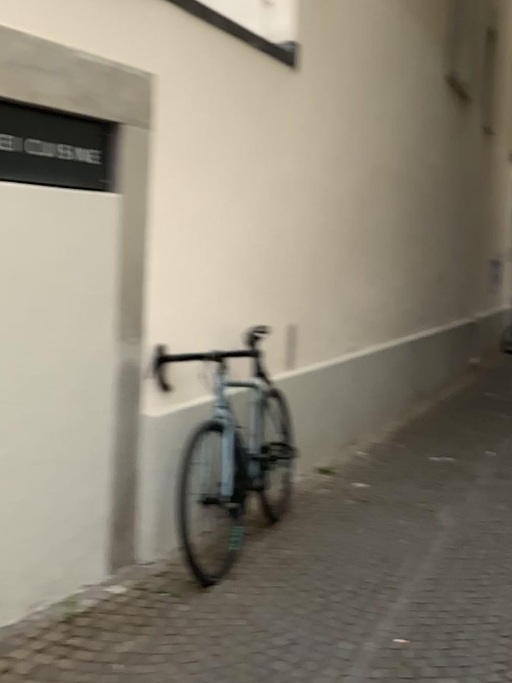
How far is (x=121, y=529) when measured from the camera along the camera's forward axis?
4.45 m

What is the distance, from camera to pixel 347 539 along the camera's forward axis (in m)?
5.00

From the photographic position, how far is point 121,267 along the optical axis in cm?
429

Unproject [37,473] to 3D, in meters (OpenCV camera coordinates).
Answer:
(-0.82, 0.49, 3.89)

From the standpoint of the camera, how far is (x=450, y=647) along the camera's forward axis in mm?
3712

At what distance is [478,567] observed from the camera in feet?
15.1

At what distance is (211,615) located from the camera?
13.0ft

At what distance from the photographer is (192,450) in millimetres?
4924

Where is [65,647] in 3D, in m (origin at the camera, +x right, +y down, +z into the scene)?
(-0.64, 1.04, 3.58)

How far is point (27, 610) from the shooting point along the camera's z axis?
387 centimetres

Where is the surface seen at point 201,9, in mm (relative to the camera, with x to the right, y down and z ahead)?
(-262, -1584, 4749)

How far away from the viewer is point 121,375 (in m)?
4.36
